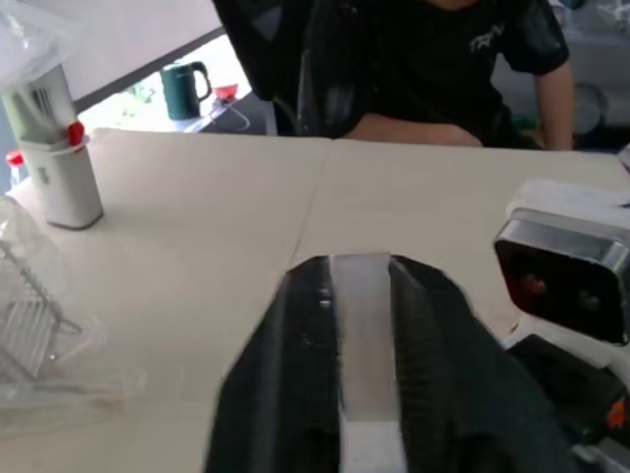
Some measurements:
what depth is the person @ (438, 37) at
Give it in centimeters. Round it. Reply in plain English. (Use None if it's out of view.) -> Seen from the camera, the person @ (438, 37) lies at a depth of 90 cm.
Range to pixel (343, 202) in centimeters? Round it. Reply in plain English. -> Measured from the camera, pixel (343, 202) is 60 cm away.
